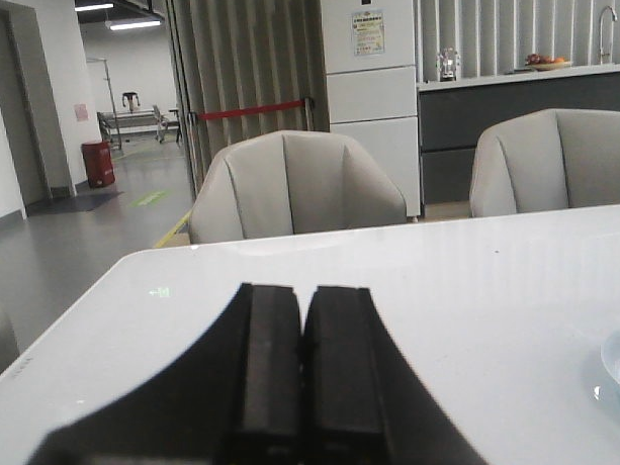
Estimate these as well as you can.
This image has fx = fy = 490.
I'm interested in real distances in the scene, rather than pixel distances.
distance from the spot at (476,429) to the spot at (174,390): 378 mm
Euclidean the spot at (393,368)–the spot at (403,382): 4 mm
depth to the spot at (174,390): 76 mm
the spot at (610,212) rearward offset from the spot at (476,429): 468 mm
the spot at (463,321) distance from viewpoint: 560 mm
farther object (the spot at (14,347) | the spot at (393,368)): the spot at (14,347)
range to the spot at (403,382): 85 mm
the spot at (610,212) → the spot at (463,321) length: 483 mm
